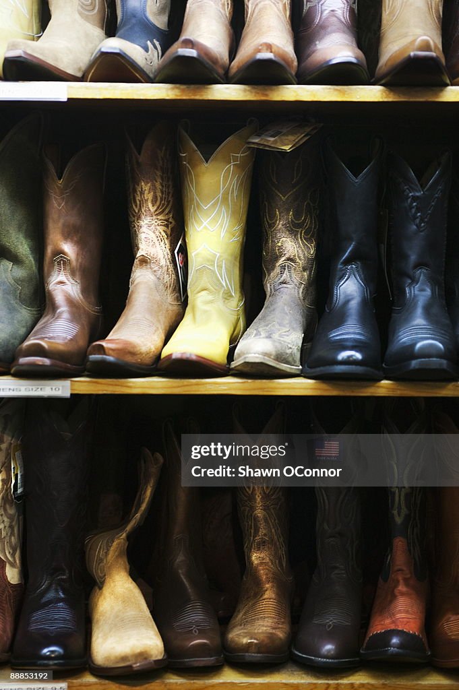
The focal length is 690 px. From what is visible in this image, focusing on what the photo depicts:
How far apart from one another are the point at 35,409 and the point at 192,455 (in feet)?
1.11

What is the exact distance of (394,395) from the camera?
4.13 feet

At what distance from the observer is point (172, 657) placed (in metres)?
1.32

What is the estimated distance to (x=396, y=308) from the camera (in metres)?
1.40

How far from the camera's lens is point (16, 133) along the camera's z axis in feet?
4.73

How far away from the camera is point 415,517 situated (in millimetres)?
1419

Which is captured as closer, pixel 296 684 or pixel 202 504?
pixel 296 684

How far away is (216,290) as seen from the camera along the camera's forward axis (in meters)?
1.43

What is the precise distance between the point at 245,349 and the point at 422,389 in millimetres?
331

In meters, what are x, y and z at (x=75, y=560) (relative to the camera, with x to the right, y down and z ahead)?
(-0.32, 0.45, 1.43)

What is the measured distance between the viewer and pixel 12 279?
1447 mm

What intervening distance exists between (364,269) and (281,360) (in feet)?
0.95

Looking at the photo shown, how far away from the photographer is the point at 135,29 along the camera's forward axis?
1.40 metres

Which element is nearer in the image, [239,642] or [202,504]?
[239,642]

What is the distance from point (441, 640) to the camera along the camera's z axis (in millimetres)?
1325

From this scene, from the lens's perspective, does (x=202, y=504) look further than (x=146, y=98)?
Yes

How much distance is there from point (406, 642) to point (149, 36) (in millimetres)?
1289

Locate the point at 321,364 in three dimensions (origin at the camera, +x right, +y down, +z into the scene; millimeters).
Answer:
(168, 35, 1263)

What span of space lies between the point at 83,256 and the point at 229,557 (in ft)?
2.43

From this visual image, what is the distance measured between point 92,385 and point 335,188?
24.6 inches

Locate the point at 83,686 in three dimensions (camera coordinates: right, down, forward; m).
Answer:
(-0.27, 0.64, 1.28)
